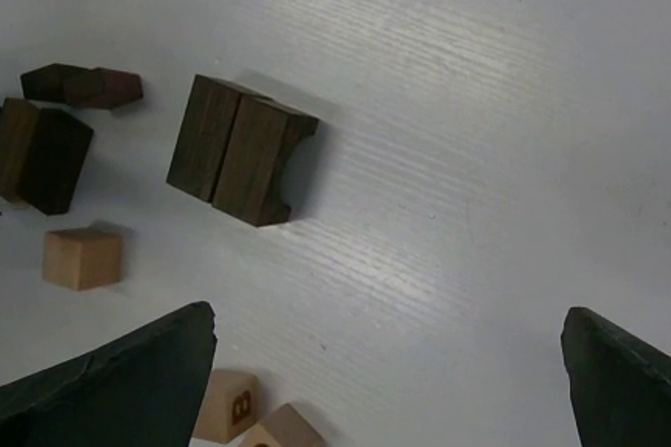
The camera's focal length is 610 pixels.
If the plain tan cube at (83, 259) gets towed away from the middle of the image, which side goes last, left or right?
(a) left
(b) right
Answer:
(b)
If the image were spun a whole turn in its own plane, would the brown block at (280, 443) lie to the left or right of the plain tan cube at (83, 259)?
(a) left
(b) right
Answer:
(b)
